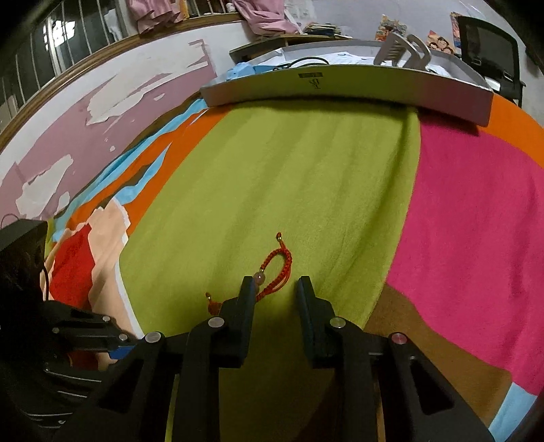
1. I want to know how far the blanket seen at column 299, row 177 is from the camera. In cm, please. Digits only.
14.9
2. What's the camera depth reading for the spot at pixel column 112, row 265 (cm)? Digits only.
17.1
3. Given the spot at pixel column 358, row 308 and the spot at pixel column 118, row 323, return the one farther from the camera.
spot at pixel column 118, row 323
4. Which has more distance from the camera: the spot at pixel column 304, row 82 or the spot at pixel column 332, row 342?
spot at pixel column 304, row 82
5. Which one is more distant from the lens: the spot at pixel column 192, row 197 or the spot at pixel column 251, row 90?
spot at pixel column 251, row 90
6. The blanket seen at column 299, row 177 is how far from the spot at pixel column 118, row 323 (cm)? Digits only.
18.6
